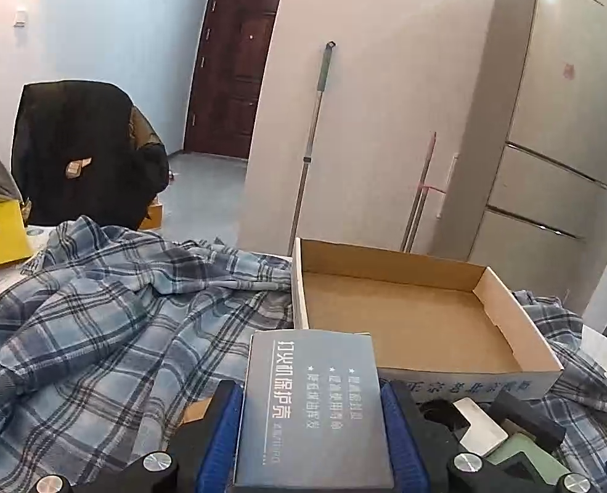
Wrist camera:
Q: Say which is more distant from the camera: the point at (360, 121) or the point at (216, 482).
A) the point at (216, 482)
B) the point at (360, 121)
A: B
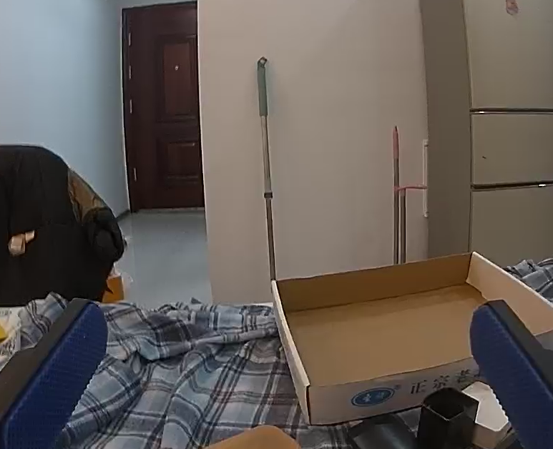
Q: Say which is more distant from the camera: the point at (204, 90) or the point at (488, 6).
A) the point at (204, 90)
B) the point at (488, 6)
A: A
